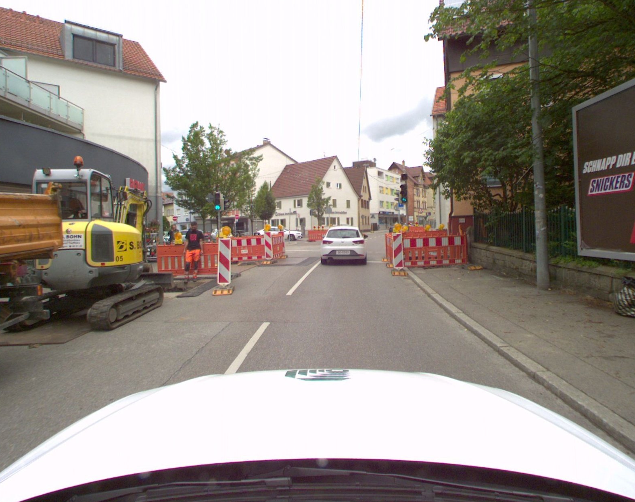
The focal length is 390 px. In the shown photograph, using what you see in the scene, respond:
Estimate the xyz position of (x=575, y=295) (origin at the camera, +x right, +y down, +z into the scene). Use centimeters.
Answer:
(486, 81, 755)

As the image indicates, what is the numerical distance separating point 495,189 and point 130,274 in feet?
40.4

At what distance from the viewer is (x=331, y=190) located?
5340 centimetres

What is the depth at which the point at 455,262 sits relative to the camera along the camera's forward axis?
40.5ft

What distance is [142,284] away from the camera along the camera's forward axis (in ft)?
26.4

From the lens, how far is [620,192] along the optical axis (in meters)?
6.38

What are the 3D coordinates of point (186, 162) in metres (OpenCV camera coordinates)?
(-8.57, -5.72, 25.01)

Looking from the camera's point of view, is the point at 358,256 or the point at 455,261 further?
the point at 358,256

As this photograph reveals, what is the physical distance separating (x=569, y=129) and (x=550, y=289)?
320 cm

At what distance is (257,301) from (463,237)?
30.1 feet

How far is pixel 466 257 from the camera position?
1419 cm

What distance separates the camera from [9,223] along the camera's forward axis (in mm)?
3853

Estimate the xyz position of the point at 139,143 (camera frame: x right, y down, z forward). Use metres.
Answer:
(-10.39, -6.19, 22.20)

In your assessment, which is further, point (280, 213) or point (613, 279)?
point (280, 213)

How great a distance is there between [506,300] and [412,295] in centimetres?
185

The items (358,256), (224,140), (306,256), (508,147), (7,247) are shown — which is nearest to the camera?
(7,247)

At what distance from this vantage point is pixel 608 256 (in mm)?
6682

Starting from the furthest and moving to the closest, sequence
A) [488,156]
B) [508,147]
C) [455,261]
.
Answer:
[455,261] → [508,147] → [488,156]

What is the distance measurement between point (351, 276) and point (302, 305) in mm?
4237

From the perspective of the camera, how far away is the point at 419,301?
311 inches

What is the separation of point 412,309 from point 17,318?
18.9 feet

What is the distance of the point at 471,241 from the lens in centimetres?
1282

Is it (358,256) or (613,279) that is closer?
(613,279)
